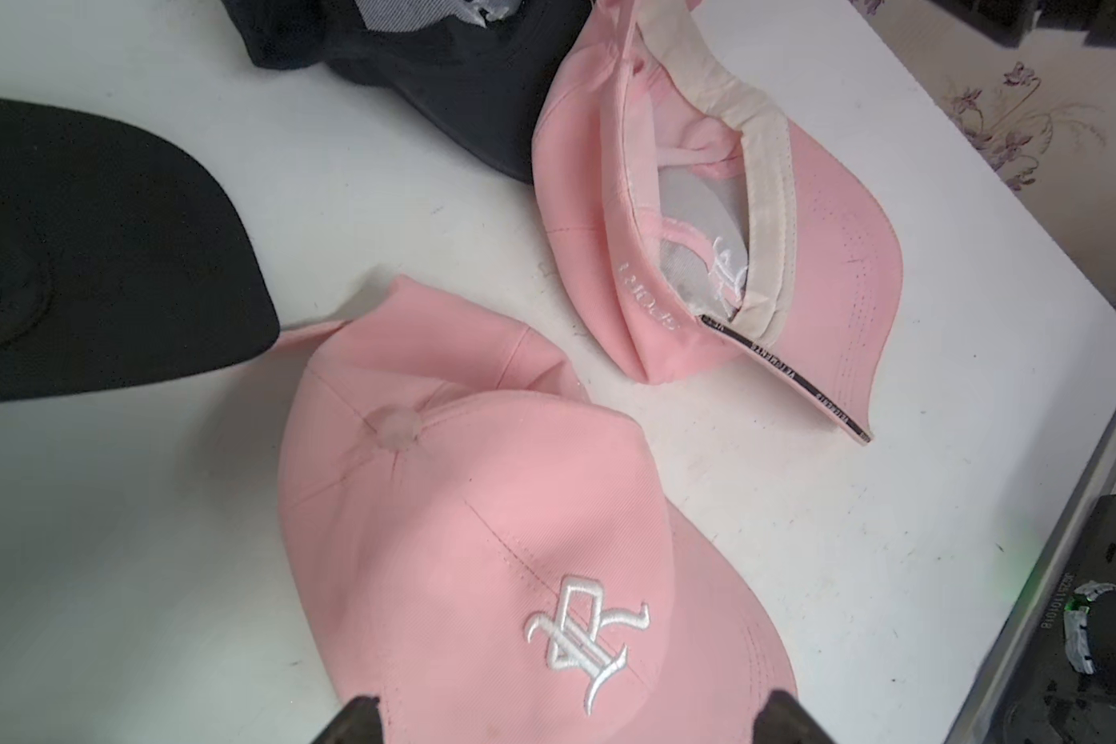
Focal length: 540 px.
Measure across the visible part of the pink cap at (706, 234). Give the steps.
Physical size: about 26.3 cm
Edges: (563, 62), (870, 431)
Apparent size = sqrt((870 - 563)^2 + (431 - 62)^2) = 480 px
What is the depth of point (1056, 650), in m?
0.335
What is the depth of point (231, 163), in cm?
27.9
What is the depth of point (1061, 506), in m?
0.377
